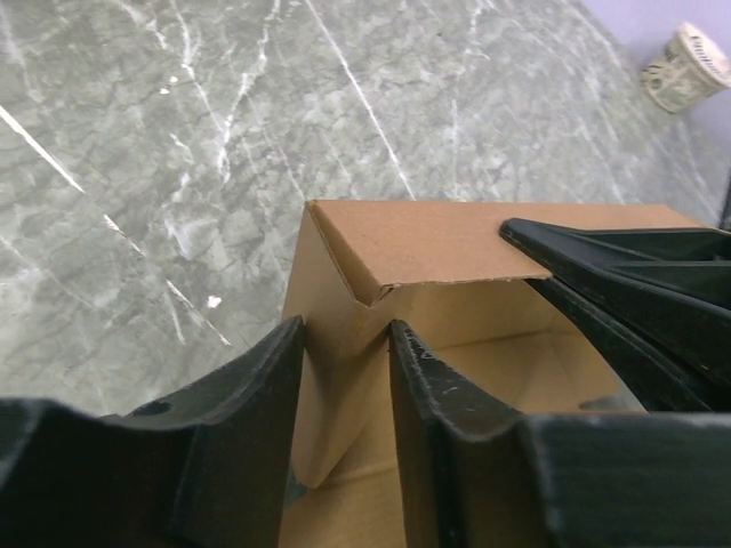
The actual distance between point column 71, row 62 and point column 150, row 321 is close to 14.1 cm.
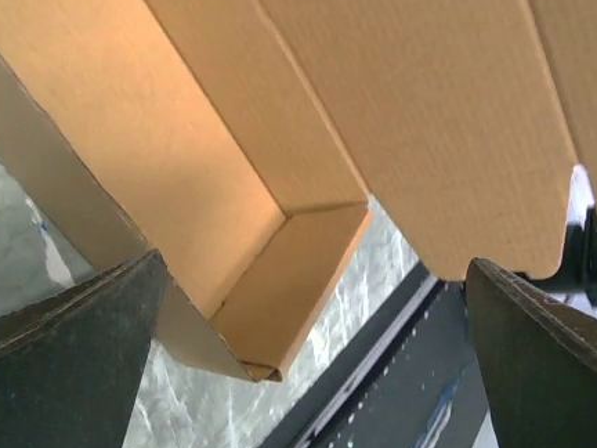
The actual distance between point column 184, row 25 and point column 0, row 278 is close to 11.8 cm.
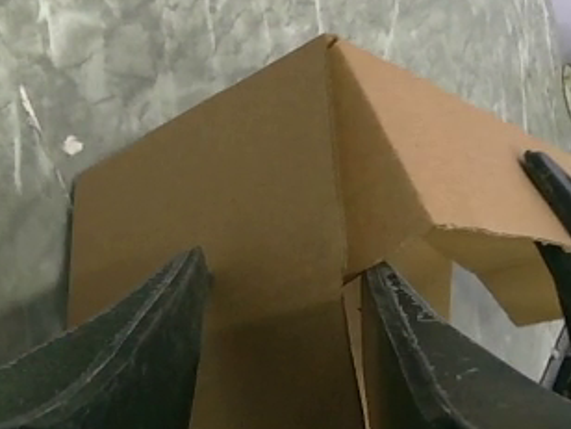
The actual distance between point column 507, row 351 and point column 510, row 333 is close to 1.3 cm.
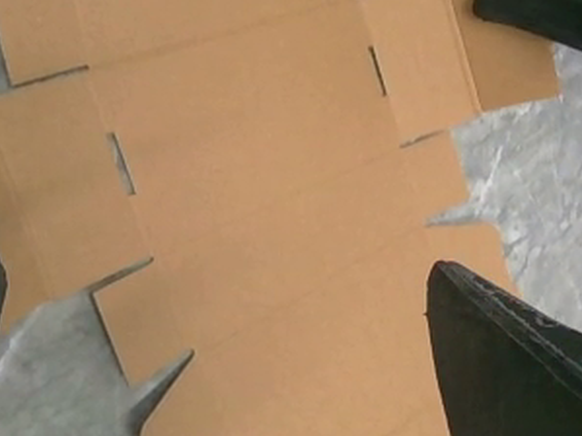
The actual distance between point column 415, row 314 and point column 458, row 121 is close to 12.8 cm.
